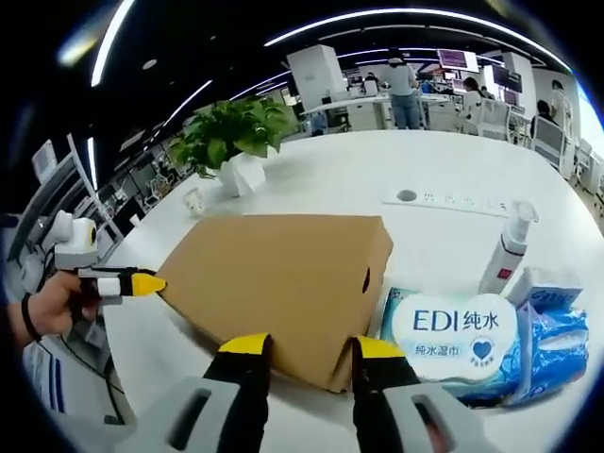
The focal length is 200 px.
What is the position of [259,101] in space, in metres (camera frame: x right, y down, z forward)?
(-0.141, -0.391, 0.431)

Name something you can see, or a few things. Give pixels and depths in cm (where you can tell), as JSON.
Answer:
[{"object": "blue packet", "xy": [557, 341]}, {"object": "spray bottle", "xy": [505, 250]}, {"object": "box", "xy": [274, 279], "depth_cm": 15.0}]

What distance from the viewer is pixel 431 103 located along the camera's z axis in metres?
1.807

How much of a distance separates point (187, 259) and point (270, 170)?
563mm

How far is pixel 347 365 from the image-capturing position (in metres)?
0.106

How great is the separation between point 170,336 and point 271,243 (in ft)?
0.882

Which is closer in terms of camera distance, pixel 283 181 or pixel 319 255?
pixel 319 255

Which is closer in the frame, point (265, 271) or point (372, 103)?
point (265, 271)

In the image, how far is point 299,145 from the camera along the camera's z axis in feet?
2.874

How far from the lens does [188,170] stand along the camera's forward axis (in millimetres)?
3773

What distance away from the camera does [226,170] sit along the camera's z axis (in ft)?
1.670

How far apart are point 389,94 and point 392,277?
2.699 meters

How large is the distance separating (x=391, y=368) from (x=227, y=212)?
1.793 feet

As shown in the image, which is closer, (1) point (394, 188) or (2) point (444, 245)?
(2) point (444, 245)

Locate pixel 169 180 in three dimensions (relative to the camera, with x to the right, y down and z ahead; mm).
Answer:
(-3458, -1548, 3807)

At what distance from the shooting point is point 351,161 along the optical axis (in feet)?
1.775

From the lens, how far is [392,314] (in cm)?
14.1

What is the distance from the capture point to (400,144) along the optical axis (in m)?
0.569
